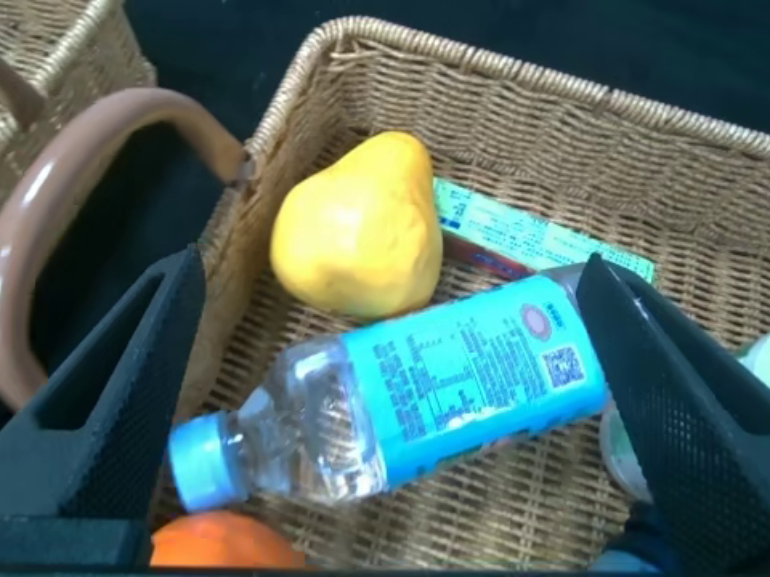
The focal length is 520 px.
<question>Tell me if the yellow fruit located at [358, 233] would slide into a 3 centimetres opening without touching the sides.
A. No
B. Yes</question>
<answer>A</answer>
<question>depth of the yellow fruit located at [358, 233]
A. 30.2 centimetres
B. 18.3 centimetres</question>
<answer>B</answer>
